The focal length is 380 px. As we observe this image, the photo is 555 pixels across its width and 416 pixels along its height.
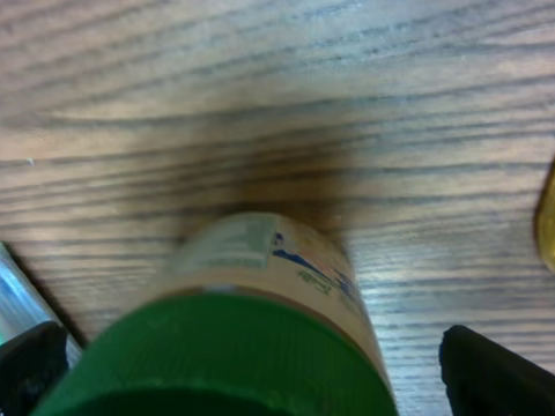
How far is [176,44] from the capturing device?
0.378 ft

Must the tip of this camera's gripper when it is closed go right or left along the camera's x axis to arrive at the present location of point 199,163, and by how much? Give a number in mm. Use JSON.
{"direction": "left", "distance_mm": 22}

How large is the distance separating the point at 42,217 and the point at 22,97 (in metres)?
0.042

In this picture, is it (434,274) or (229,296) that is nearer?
(229,296)

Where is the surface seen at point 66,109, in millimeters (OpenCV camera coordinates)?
(-70, -33, 122)

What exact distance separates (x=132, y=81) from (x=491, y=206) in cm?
12.2

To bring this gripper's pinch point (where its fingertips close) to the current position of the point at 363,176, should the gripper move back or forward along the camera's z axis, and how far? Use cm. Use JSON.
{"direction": "forward", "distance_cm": 2.7}

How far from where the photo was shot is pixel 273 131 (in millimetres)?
120

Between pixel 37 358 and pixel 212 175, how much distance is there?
7.0 cm

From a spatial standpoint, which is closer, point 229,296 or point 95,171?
point 229,296

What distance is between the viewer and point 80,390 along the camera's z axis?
0.051m

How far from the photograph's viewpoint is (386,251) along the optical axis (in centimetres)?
12.7

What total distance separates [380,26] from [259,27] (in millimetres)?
36

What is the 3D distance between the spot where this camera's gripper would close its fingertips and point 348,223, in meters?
0.050

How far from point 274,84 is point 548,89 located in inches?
3.20

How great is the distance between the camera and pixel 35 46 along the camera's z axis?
118 mm

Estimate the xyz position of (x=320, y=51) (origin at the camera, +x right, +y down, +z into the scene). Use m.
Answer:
(0.013, -0.048, 0.114)

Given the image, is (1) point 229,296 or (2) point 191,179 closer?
(1) point 229,296

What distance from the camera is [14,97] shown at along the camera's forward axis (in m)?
0.122

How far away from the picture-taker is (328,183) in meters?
0.123

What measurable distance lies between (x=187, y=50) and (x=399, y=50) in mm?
64

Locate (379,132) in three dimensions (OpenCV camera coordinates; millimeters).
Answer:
(32, -24, 118)

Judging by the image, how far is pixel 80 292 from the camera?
0.138 m

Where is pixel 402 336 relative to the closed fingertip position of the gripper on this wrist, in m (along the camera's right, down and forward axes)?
(0.048, 0.011, 0.039)

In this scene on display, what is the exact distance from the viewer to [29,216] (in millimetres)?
132
